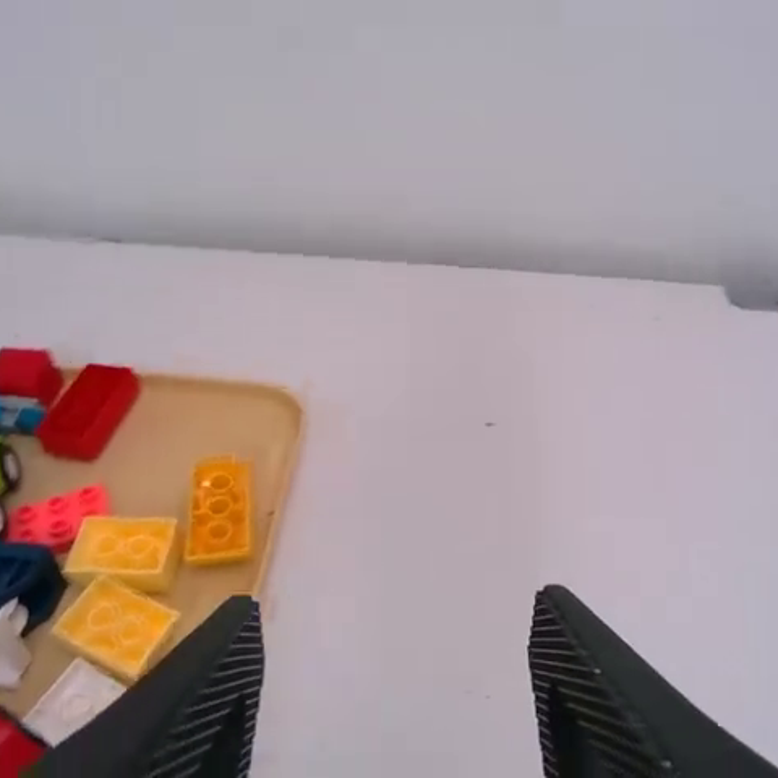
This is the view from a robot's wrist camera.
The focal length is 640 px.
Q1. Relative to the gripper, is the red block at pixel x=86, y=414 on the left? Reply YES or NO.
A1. YES.

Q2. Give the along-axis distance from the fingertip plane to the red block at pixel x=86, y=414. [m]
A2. Around 0.267 m forward.

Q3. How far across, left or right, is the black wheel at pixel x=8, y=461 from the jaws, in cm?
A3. Should be 22.4 cm left.

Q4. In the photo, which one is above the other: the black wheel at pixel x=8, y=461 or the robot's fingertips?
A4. The black wheel at pixel x=8, y=461 appears above the robot's fingertips in the photo.

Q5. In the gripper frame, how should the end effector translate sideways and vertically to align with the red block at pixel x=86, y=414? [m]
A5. It's 0.187 m left and 0.105 m down.

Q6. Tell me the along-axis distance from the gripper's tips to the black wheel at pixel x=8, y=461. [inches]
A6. 9.4 in more.

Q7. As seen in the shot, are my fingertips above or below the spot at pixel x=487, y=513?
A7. The fingertips appear below the spot at pixel x=487, y=513 in the shot.

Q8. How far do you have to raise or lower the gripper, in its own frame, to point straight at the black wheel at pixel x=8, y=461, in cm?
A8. Go 12.1 cm down.

